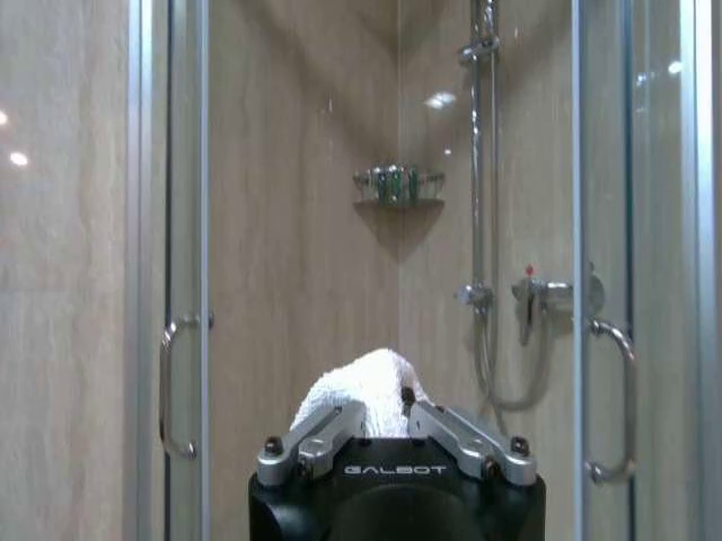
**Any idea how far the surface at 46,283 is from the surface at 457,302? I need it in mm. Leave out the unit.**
1068

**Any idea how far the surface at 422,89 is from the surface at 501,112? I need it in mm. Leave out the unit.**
352

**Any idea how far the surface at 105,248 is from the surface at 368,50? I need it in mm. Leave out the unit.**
974

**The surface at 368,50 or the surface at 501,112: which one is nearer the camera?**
surface at 501,112

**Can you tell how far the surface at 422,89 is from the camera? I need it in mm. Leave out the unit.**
1322

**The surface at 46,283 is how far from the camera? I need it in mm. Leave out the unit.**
782

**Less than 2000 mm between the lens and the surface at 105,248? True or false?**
true

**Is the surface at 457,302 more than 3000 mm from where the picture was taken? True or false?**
false

